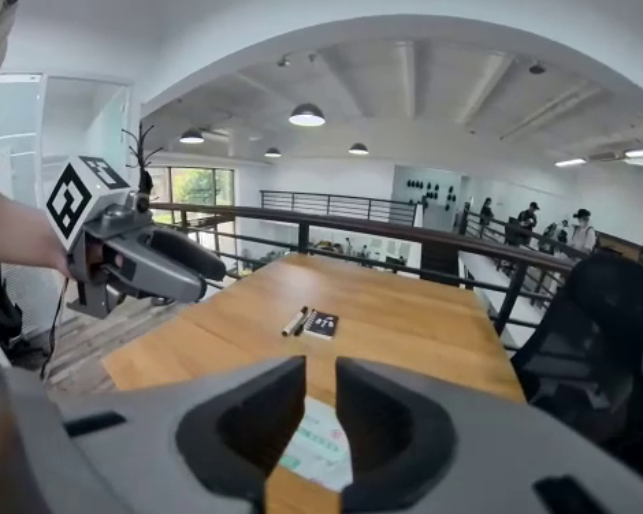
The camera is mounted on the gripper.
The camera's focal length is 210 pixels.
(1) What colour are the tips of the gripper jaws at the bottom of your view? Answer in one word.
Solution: Black
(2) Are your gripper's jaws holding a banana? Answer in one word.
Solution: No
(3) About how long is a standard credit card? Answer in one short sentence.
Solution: A standard credit card is about 8.6 centimetres long.
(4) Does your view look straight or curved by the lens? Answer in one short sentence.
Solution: The view looks curved, as if through a wide-angle lens.
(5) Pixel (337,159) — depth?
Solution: 19 ft, roughly.
